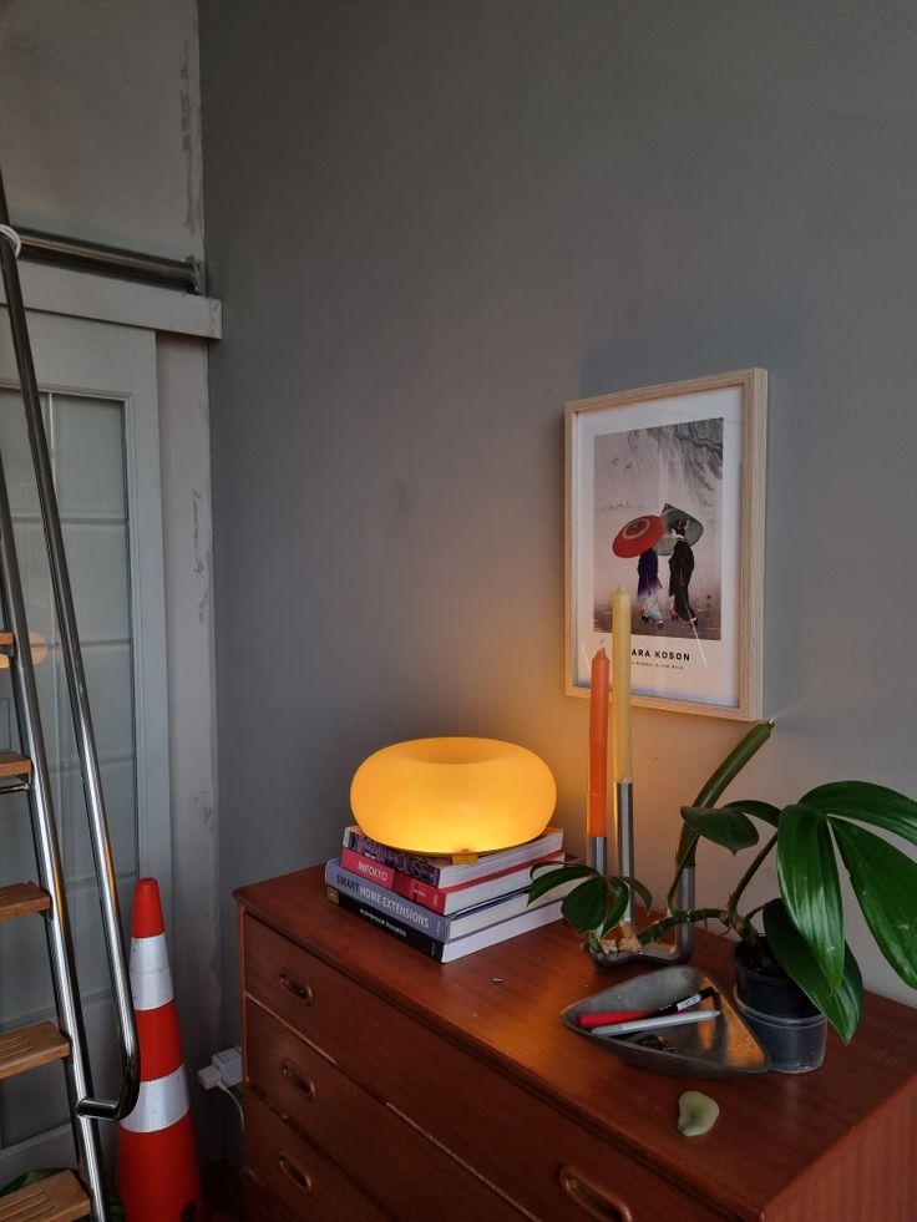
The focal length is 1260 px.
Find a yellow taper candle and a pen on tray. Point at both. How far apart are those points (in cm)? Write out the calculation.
Yellow taper candle: pixel (622, 683), depth ~ 136.6 cm
Pen on tray: pixel (639, 1014), depth ~ 128.2 cm
Difference across the image ~ 33.2 cm
Depth difference = 136.6 - 128.2 = 8.4 cm
Straight-line distance = sqrt(difference across the image**2 + depth difference**2) = sqrt(33.2**2 + 8.4**2) = 34.2 cm
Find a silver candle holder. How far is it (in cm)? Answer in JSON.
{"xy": [627, 872], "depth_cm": 140.8}
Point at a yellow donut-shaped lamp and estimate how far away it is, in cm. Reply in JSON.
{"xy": [452, 795], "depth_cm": 151.8}
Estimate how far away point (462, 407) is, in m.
1.867
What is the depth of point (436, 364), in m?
1.909
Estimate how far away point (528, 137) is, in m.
1.717
